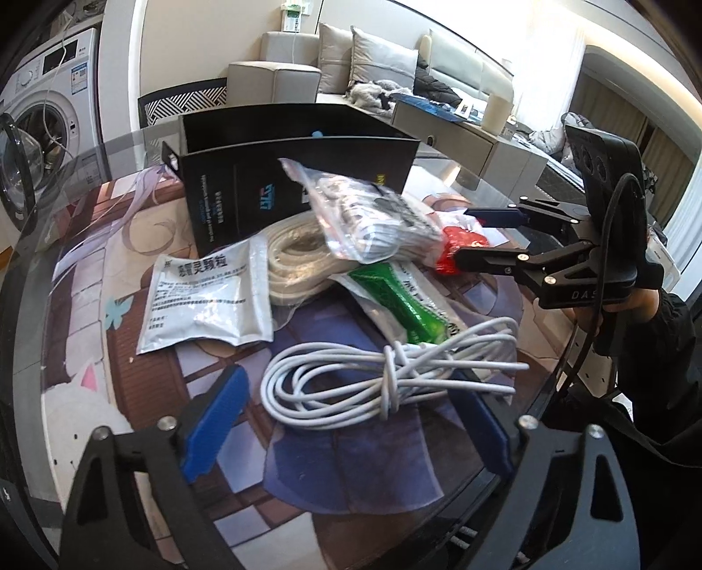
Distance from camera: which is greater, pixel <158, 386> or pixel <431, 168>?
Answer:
pixel <431, 168>
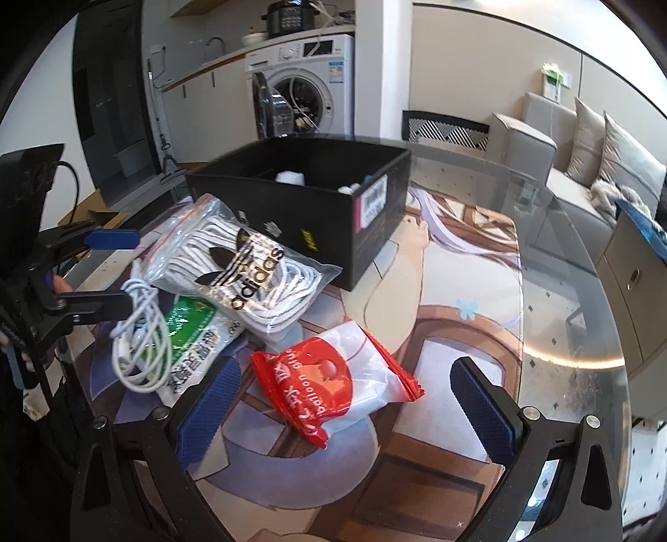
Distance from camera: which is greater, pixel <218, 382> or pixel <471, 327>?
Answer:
pixel <471, 327>
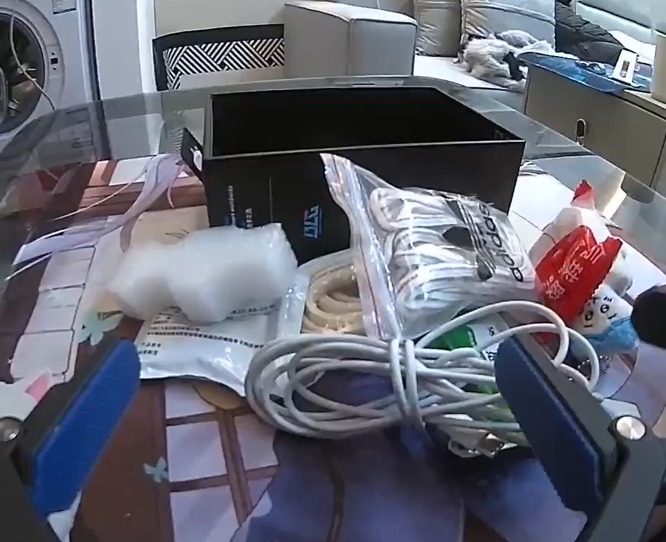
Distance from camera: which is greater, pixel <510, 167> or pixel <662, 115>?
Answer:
pixel <662, 115>
